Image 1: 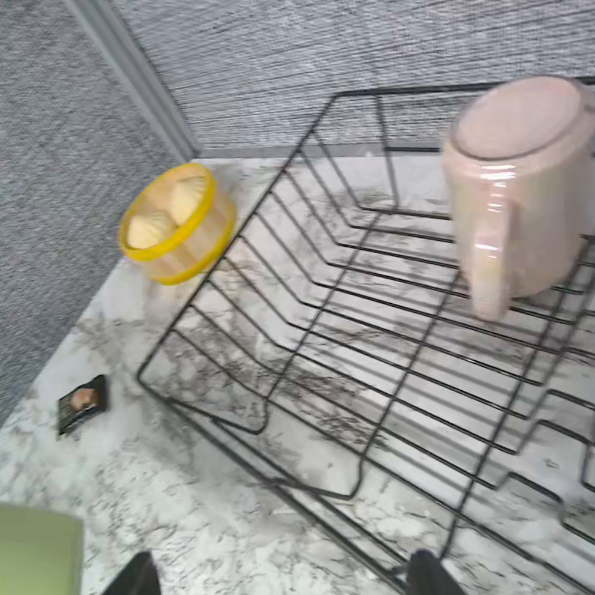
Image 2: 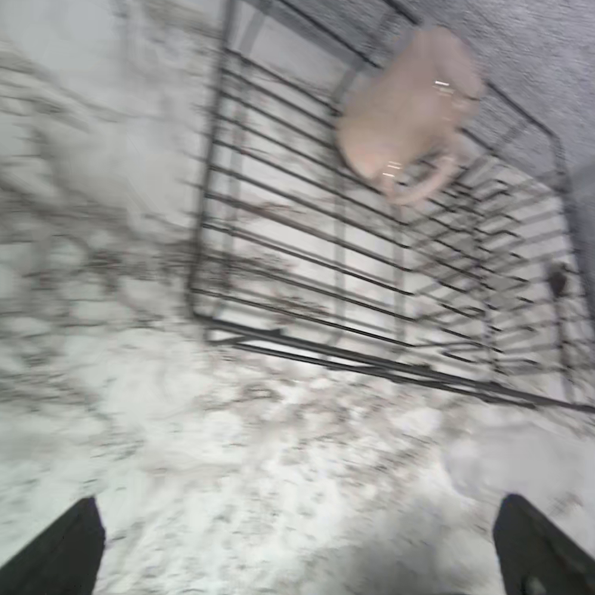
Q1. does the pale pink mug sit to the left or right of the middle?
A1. Right

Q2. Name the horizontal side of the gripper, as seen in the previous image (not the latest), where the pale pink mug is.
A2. Right

